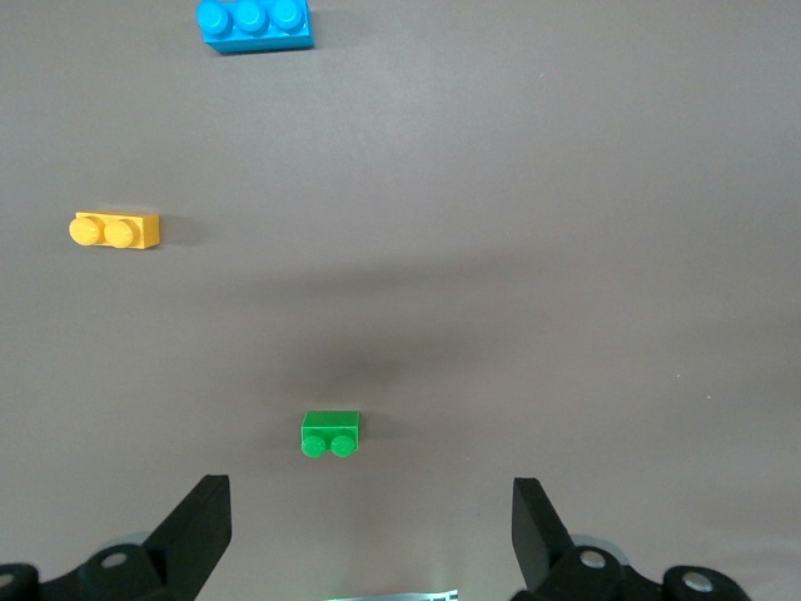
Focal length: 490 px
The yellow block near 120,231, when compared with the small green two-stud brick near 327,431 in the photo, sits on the left.
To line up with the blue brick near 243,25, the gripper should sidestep left.
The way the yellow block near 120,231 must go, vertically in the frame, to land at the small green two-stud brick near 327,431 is down.
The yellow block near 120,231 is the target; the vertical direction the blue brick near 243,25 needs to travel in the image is down.
